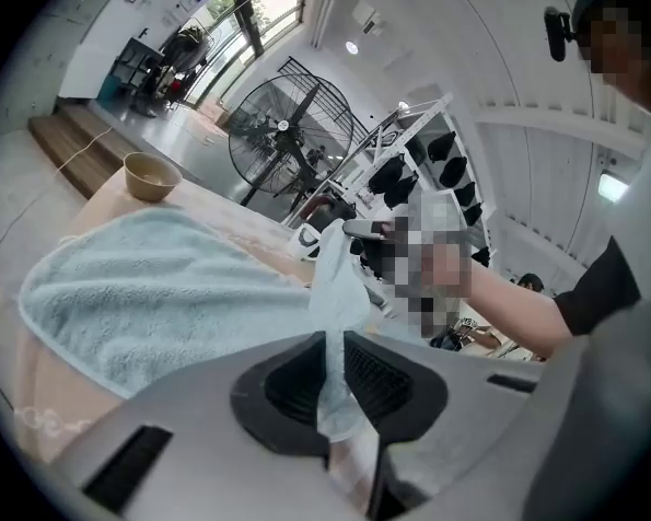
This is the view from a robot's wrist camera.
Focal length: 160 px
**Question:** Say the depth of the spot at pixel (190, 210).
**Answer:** 283 millimetres

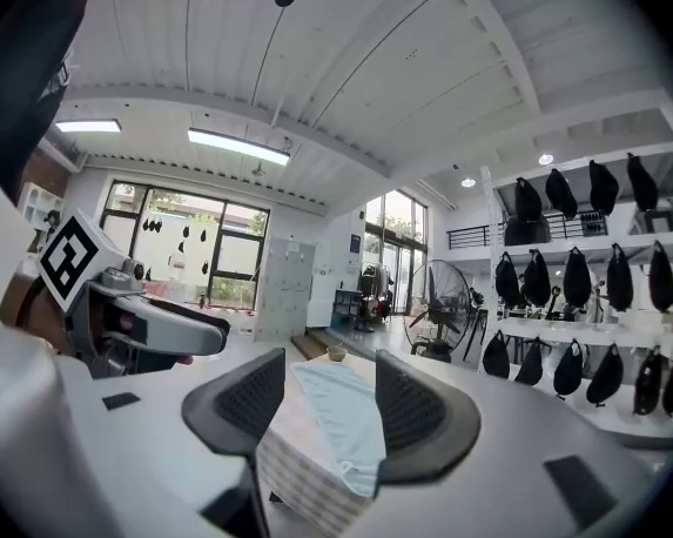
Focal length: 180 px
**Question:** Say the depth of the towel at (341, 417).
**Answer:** 470 millimetres

